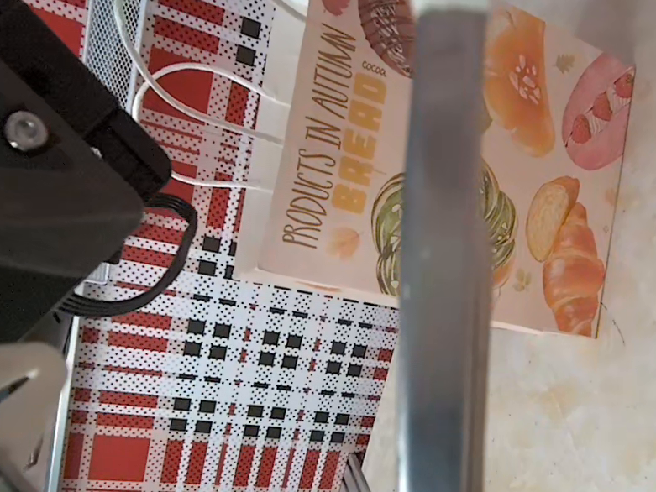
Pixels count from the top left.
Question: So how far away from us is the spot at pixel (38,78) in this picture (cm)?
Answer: approx. 15.3 cm

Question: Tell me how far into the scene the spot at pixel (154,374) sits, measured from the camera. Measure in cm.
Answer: approx. 81.3 cm

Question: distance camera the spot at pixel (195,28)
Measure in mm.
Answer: approx. 730 mm

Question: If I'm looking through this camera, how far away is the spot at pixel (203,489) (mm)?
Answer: approx. 862 mm

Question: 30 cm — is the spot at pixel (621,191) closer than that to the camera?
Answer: no

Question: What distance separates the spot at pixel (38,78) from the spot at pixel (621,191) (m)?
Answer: approx. 0.404 m

